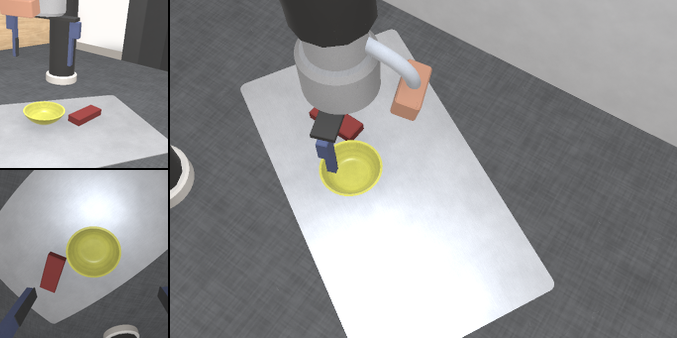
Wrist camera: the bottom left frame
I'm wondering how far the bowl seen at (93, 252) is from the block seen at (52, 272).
2.9 inches.
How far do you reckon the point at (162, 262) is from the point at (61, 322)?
10.1 inches.
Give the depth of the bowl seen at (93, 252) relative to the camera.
8.4 inches.
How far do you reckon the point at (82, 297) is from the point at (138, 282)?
4.3 inches.
